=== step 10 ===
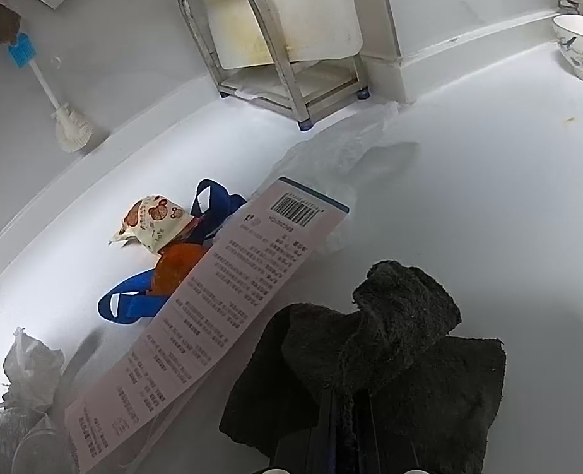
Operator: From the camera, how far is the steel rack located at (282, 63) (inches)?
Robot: 12.2 inches
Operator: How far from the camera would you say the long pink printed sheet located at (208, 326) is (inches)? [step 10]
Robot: 7.2 inches
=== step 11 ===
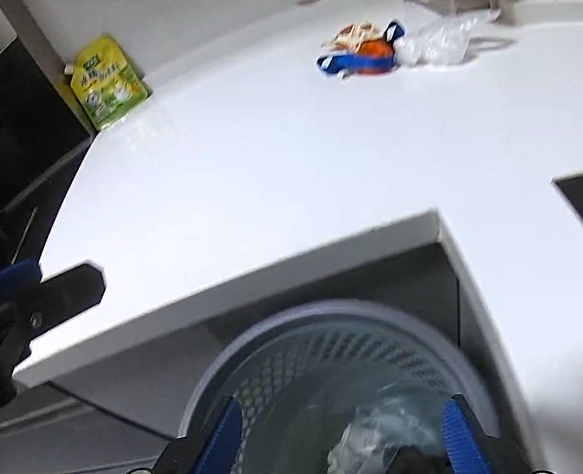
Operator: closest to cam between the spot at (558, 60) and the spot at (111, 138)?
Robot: the spot at (558, 60)
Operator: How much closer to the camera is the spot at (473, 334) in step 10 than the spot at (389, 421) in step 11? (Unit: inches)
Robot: 12.1 inches
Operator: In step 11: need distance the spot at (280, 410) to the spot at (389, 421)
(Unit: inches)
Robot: 7.0 inches
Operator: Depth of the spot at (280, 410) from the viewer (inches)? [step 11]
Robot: 15.3 inches
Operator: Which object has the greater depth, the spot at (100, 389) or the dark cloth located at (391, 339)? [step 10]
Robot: the spot at (100, 389)
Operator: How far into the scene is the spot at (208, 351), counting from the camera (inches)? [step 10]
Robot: 6.9 inches
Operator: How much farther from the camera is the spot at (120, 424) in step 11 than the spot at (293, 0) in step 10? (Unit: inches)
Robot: 10.4 inches
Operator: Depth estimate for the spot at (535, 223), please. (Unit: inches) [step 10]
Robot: 7.8 inches
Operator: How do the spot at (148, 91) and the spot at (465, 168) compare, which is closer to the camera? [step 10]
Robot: the spot at (465, 168)
